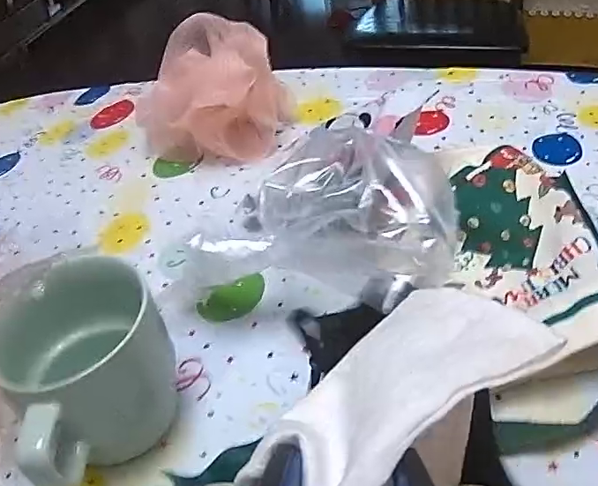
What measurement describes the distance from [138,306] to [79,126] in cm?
37.1

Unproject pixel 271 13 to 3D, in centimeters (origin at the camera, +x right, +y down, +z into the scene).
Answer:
(-14.7, -112.1, 307.7)

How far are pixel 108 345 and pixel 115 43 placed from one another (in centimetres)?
309.6

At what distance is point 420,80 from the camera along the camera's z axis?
0.570 m

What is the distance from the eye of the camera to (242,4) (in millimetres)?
3288

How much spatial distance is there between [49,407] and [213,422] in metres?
0.090

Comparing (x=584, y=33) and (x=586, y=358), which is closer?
(x=586, y=358)

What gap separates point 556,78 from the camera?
542mm

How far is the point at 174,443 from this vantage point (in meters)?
0.307

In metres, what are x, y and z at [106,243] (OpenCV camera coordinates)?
(-0.137, -0.002, 0.454)

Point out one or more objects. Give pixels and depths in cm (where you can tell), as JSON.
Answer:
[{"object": "green mug", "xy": [79, 359]}, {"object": "white cloth", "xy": [407, 386], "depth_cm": 13.4}]

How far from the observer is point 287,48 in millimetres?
2642

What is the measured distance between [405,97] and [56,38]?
3.321 metres

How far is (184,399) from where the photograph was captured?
1.079 feet

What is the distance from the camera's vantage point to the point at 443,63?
1423mm

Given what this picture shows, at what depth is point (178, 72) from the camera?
0.497m

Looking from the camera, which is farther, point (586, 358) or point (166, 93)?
point (166, 93)

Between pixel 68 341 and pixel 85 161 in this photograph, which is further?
pixel 85 161
